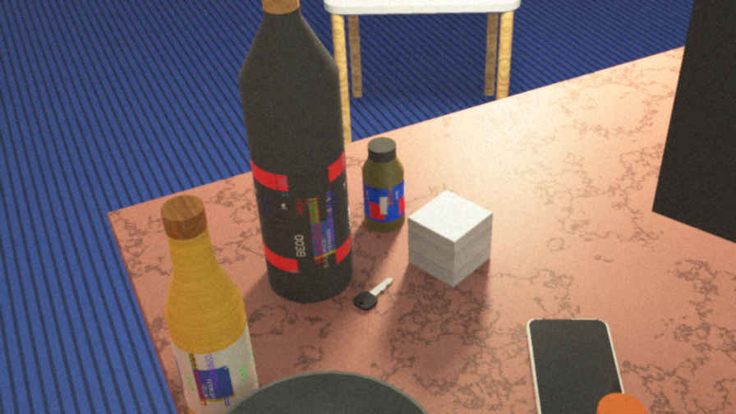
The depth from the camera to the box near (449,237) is 82.4 cm.
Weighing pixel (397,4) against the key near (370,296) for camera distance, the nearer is the key near (370,296).
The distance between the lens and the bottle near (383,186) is 89.2 cm.
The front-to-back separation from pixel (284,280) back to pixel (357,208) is 13.1 cm.
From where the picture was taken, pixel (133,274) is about 89.2 cm away.
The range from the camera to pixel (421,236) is 85.0 cm.
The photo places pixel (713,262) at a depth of 86.8 cm.
